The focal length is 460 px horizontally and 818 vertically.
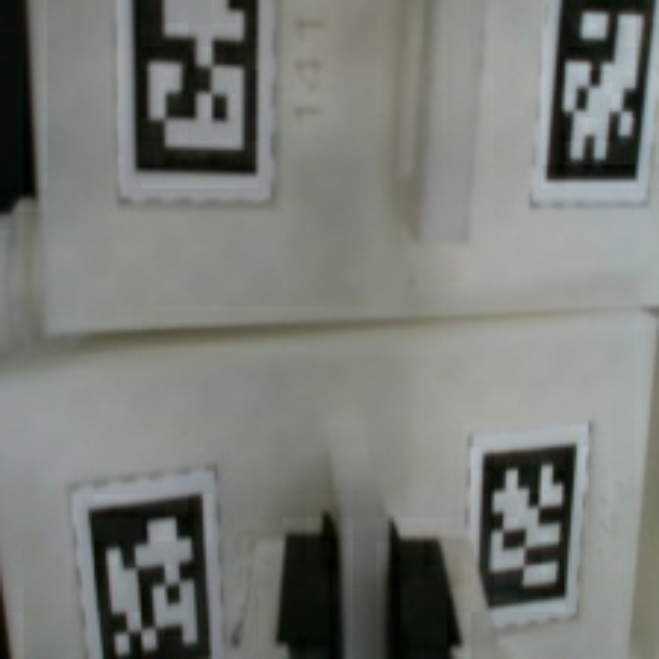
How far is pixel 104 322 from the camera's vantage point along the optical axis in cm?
7.9

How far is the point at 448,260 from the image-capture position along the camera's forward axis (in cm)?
8.6

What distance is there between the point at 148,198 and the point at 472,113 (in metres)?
0.052

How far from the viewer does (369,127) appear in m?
0.081

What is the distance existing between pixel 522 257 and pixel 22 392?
0.086 meters

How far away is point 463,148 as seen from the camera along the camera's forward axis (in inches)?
2.62

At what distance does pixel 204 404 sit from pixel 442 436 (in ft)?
0.129

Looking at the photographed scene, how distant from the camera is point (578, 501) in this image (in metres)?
0.084

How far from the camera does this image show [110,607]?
0.249 feet

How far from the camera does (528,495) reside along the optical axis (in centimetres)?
8.3

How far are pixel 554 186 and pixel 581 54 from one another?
14 millimetres

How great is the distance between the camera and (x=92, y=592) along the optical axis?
2.95 inches

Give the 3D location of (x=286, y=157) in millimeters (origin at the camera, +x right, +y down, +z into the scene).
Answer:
(-8, -16, 79)

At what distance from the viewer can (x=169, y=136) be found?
7.6 cm

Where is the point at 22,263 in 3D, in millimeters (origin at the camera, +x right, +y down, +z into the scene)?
(-57, -6, 85)

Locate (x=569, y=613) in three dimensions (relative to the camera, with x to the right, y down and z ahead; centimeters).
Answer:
(4.4, 3.1, 8.7)

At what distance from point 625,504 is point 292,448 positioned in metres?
0.061
